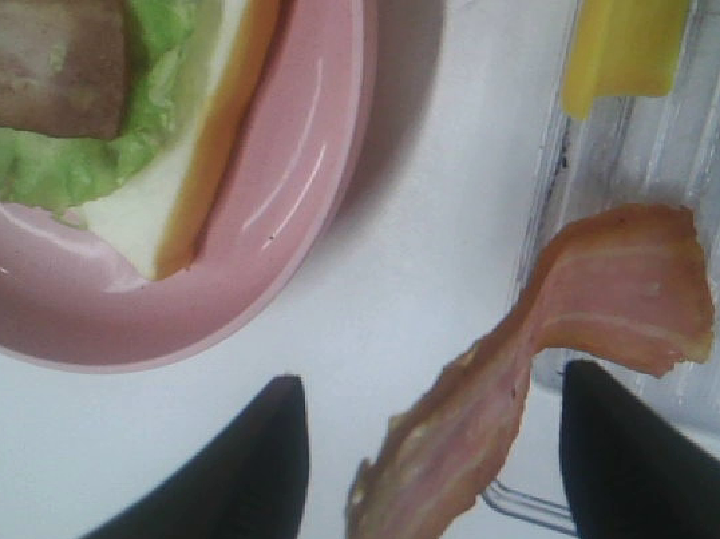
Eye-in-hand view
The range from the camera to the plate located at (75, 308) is 22.7 cm.
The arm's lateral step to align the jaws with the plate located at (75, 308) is 11.4 cm left.
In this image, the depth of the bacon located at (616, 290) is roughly 17.4 cm.
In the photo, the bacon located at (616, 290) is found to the right of the gripper.
